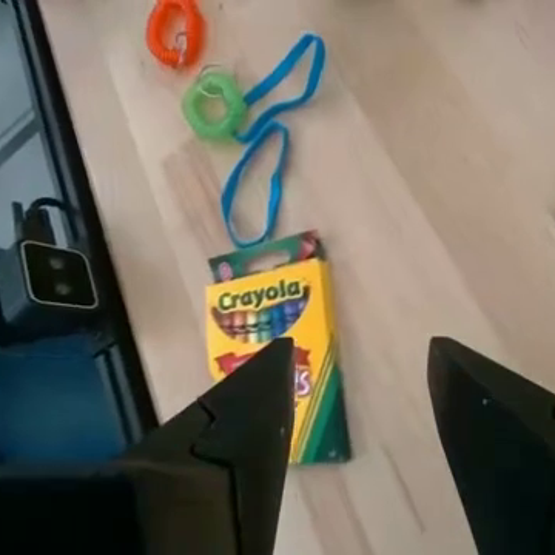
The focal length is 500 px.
Query: How far left/right must the TCP travel to sit in line with the crayon box at (276, 309), in millimeters? Format: JSON Use signs: + is right.
Result: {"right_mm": -33}
